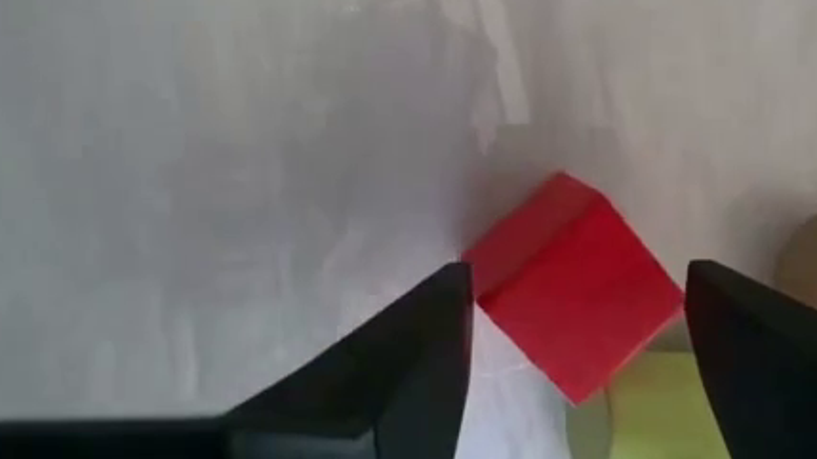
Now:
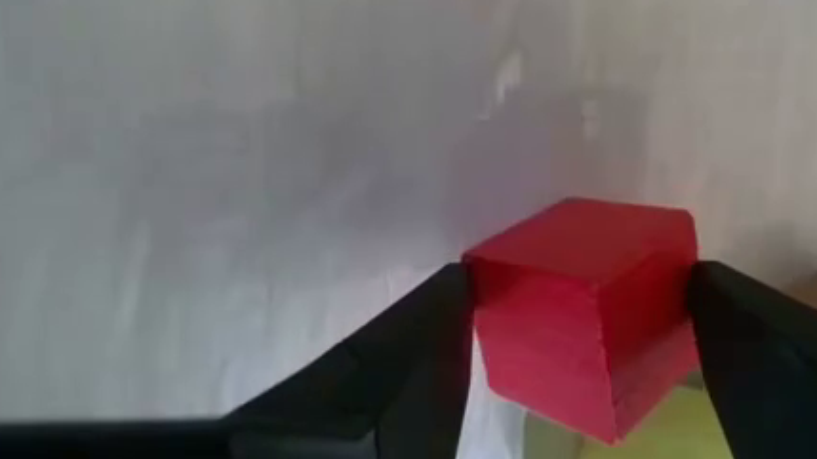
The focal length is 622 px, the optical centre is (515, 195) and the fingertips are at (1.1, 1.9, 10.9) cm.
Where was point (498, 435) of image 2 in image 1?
[543, 430]
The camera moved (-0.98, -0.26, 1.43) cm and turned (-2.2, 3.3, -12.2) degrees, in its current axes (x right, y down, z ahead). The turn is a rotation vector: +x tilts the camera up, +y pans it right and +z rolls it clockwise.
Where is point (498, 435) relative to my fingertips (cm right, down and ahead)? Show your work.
In image 1: (543, 430)
Lens distortion: small
Corrected for the turn = (543, 430) rotated by (2.2, -3.3, 12.2) degrees = (460, 400)
Parallax in x = 460 - 498 = -38 px
Pixels from centre = 460 - 515 = -55 px
Depth = (focal length × move right - pixels from centre × move ahead) / parallax = (622 × (-0.98) - (-55) × 1.43) / (-38) = (-609.56 - (-78.65)) / (-38) = -530.91 / (-38) = 14.0 cm
Right of the camera = (x - centre x) × depth / focal length = (498 - 515) × 14.0 / 622 = -0.4 cm
Down from the camera = (y - centre y) × depth / focal length = (435 - 195) × 14.0 / 622 = 5.4 cm
From the fingertips = (right, down, depth) - fingertips = (-0.4, 5.4, 14.0) - (1.1, 1.9, 10.9) = (-1.5, 3.5, 3.1) cm
Is that point where the fingertips would close? no
